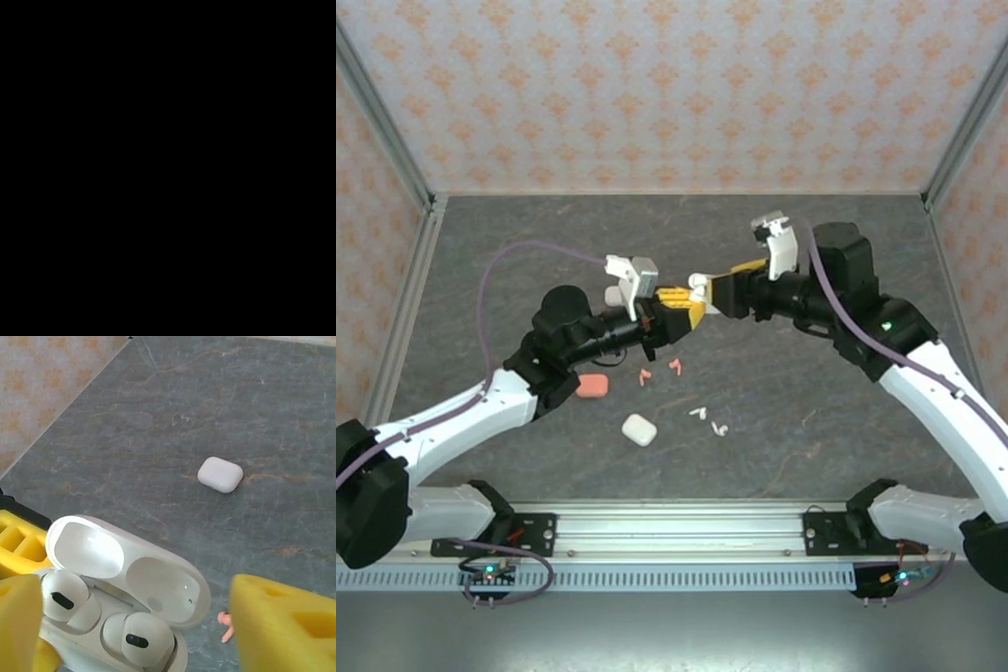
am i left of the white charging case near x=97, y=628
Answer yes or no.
No.
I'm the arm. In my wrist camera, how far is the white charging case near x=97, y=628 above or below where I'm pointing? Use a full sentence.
In the wrist camera image, the vertical offset of the white charging case near x=97, y=628 from the gripper's pointing line is 2.2 cm down.
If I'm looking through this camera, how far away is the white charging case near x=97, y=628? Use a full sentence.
The white charging case near x=97, y=628 appears at a camera distance of 10.7 cm.
